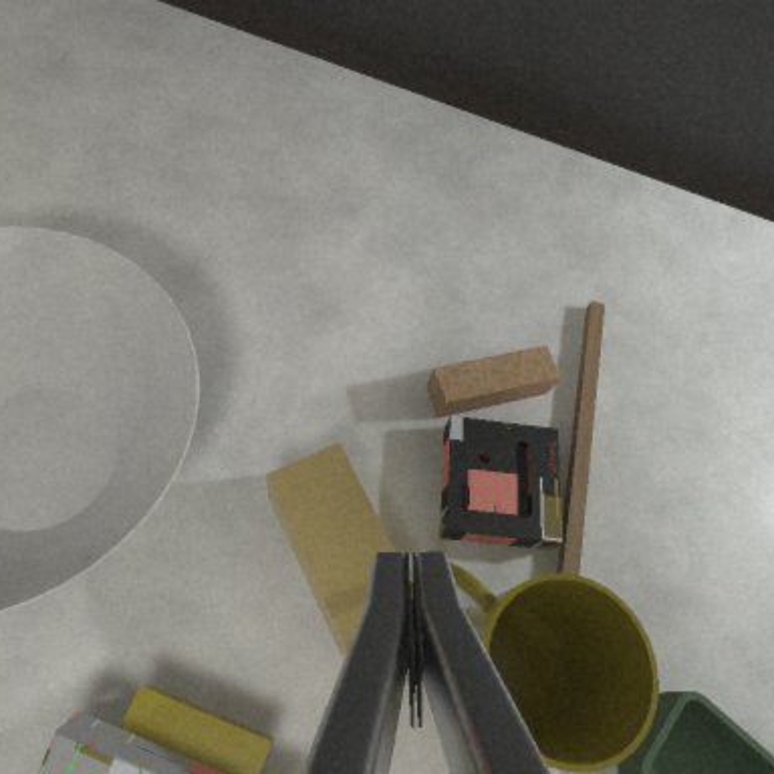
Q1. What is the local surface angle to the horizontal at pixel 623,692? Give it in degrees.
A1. 90 degrees.

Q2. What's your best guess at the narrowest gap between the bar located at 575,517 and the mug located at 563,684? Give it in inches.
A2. 0.2 inches.

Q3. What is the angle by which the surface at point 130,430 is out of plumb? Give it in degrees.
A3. 41 degrees.

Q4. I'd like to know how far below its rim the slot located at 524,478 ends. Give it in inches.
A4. 0.3 inches.

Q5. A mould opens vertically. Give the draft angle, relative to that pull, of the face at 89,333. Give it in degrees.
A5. 38 degrees.

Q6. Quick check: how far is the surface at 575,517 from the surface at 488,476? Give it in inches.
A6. 2.7 inches.

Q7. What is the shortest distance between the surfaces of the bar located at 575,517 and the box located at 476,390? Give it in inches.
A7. 0.9 inches.

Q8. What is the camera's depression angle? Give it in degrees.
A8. 64 degrees.

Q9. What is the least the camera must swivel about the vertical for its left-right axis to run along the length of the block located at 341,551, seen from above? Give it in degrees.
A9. 62 degrees.

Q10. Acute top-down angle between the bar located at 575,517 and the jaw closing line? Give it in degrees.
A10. 76 degrees.

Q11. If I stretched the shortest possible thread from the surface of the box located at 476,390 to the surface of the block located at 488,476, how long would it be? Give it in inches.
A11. 0.3 inches.

